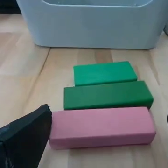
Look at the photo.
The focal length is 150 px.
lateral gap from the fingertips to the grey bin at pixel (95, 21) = 1.2cm left
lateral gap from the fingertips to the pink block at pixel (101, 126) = 0.7cm left
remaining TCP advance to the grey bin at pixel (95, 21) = 9.6cm
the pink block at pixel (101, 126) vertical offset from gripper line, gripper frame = 0.9cm down
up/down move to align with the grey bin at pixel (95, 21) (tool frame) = 6.6cm up
